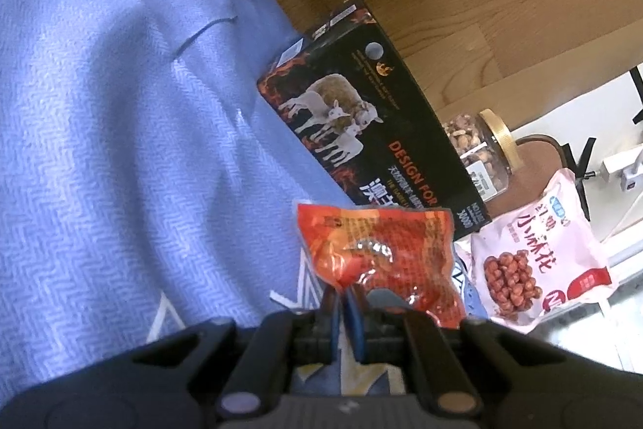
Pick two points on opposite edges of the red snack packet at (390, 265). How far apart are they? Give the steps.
Physical span ≈ 6.9 cm
Endpoints: (313, 263), (451, 268)
Apparent span = √((451 − 313)² + (268 − 263)²) = 138 px
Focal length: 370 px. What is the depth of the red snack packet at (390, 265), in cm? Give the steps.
Depth = focal length × physical span / apparent span = 370 × 6.9 / 138 = 18.5 cm
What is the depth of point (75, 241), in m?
0.073
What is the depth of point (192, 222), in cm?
11.7
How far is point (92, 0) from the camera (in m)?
0.101
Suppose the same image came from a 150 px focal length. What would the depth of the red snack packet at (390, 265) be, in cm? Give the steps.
Depth = focal length × physical span / apparent span = 150 × 6.9 / 138 = 7.5 cm
